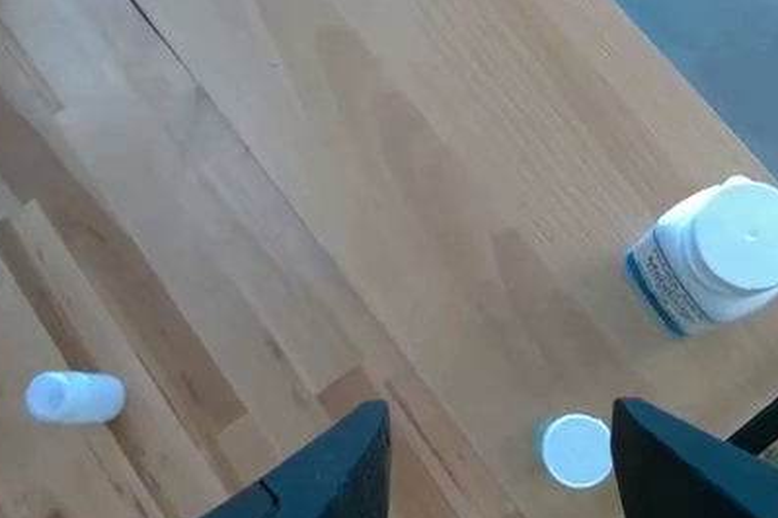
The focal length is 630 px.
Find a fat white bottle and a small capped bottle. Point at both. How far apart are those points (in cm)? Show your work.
Fat white bottle: at (716, 258), depth ≈ 21.7 cm
Small capped bottle: at (578, 450), depth ≈ 23.0 cm
Offset in the image plane ≈ 8.3 cm
Depth offset = 23.0 - 21.7 = 1.3 cm
Straight-line distance = √(offset in the image plane² + depth offset²) = √(8.3² + 1.3²) = 8.4 cm
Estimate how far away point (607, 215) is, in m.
0.307
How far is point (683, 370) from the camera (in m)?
0.295
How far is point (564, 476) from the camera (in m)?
0.228
